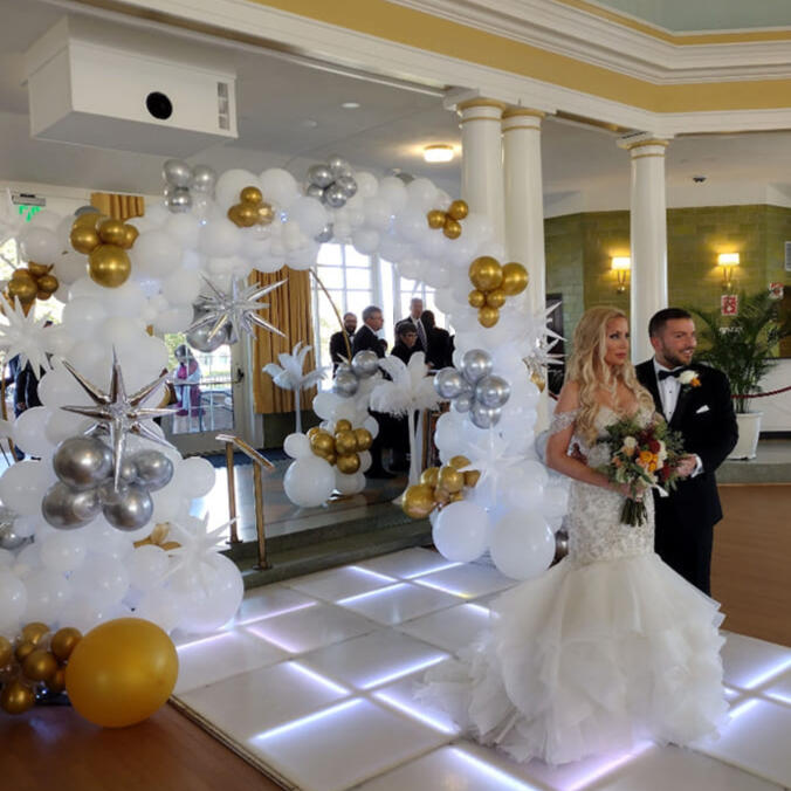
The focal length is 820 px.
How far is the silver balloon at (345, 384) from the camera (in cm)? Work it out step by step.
Edge pixels: (345, 370), (345, 397)
Actual size ≈ 22.7 cm
Size in pixels = 397 - 370 = 27 px
Distance = focal length · actual size / size in pixels = 820 · 22.7 / 27 = 689.4 cm
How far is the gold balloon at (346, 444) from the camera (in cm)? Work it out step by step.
Edge pixels: (346, 431), (346, 454)
Actual size ≈ 19.2 cm
Size in pixels = 454 - 431 = 23 px
Distance = focal length · actual size / size in pixels = 820 · 19.2 / 23 = 684.5 cm
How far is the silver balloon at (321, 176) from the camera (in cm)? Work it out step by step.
Edge pixels: (308, 176), (334, 176)
Actual size ≈ 14.6 cm
Size in pixels = 334 - 308 = 26 px
Distance = focal length · actual size / size in pixels = 820 · 14.6 / 26 = 460.5 cm
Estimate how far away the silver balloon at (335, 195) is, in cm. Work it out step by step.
Edge pixels: (324, 189), (345, 204)
Actual size ≈ 14.3 cm
Size in pixels = √((345 - 324)² + (204 - 189)²) = 26 px
Distance = focal length · actual size / size in pixels = 820 · 14.3 / 26 = 451.0 cm
